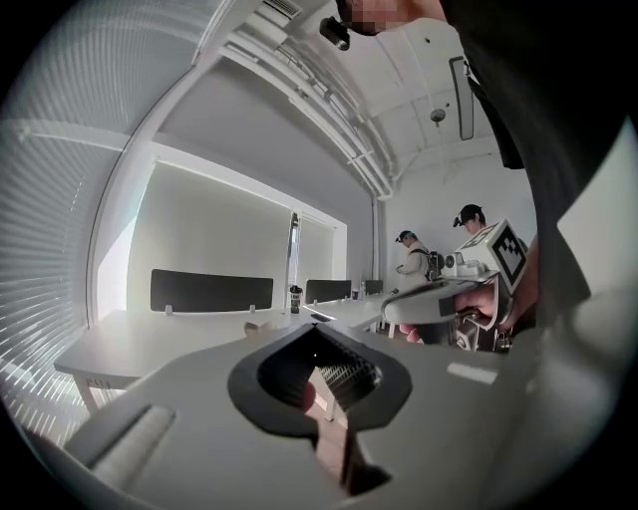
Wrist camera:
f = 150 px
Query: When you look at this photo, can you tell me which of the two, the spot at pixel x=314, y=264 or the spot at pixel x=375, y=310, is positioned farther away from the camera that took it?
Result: The spot at pixel x=314, y=264
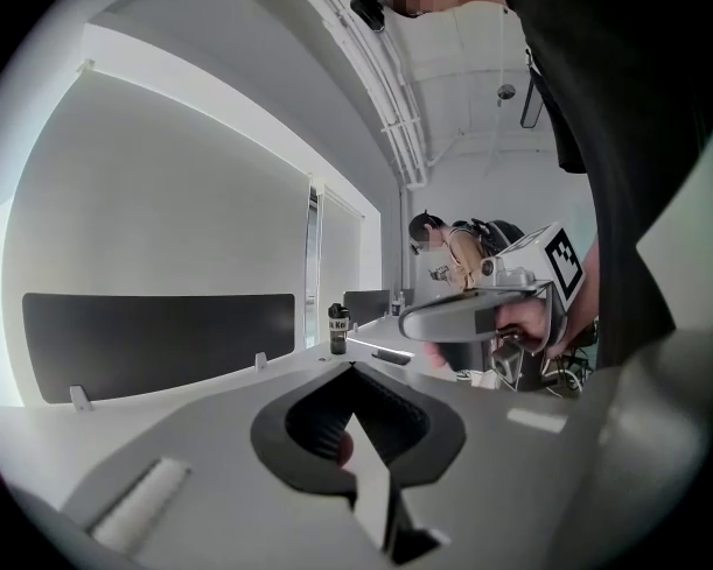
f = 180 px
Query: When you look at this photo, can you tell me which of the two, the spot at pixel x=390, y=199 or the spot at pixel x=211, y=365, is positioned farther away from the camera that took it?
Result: The spot at pixel x=390, y=199
